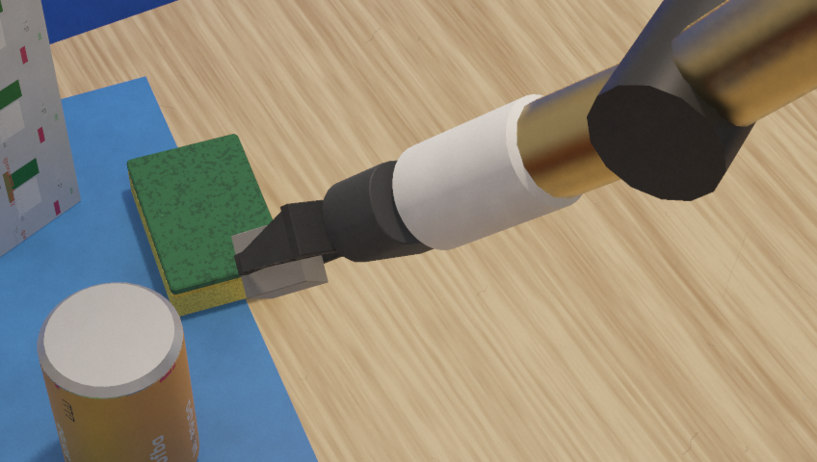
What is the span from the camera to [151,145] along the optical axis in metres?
1.12

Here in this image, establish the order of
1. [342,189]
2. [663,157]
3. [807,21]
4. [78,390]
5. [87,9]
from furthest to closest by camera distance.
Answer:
[87,9] > [78,390] > [342,189] > [663,157] > [807,21]

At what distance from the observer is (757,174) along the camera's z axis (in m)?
1.11

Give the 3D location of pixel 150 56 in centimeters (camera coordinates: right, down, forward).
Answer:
(-17.4, -11.8, 117.4)

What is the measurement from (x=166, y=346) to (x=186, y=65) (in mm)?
338

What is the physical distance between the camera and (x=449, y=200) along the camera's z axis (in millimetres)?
713

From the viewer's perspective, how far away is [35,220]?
106.2 cm

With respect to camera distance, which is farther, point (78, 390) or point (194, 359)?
point (194, 359)

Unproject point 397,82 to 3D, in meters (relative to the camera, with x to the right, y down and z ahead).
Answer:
(-0.007, -0.100, 1.160)

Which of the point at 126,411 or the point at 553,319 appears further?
the point at 553,319

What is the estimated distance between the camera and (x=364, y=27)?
47.03 inches

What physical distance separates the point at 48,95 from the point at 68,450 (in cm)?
21.8

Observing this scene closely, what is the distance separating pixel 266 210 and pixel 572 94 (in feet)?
1.34

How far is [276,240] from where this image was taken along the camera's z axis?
2.500 ft

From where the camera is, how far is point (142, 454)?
0.90 m

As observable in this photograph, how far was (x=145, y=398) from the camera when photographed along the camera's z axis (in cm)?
87.1

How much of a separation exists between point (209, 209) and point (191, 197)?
1.5 cm
